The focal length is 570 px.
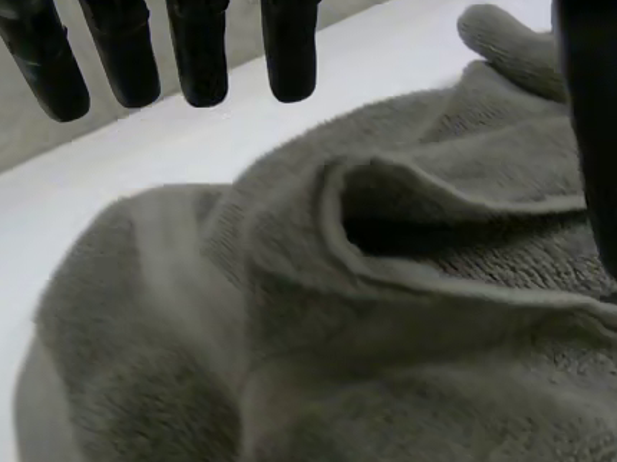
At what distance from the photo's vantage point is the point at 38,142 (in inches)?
24.60

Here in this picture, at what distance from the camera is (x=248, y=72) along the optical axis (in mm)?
701

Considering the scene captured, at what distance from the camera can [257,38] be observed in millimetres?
737

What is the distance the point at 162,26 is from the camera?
2.185 feet

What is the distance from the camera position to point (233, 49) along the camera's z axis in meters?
0.723

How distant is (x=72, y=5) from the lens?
0.609 metres

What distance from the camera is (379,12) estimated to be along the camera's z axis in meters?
0.795
